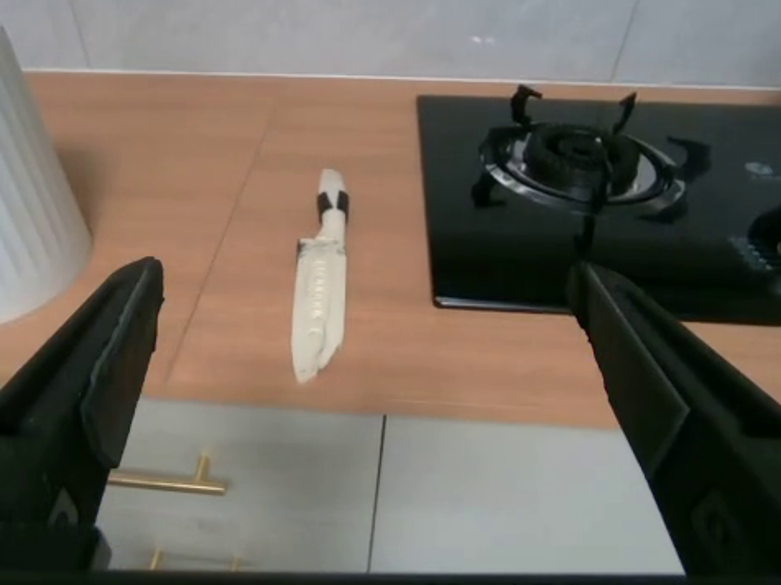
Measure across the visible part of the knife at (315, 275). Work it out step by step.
Actual size ≈ 4.1 cm
Endpoints: (295, 274), (346, 277)
Size in the image = √((346 − 295)² + (277 − 274)²) = 51 px
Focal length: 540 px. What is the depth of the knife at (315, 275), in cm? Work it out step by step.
Distance = focal length × actual size ÷ size in the image = 540 × 4.1 ÷ 51 = 43.4 cm
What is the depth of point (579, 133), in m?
0.592
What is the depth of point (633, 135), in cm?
62.8
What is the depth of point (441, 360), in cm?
38.2
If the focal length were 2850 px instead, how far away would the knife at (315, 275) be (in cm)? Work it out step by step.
Distance = focal length × actual size ÷ size in the image = 2850 × 4.1 ÷ 51 = 229.1 cm
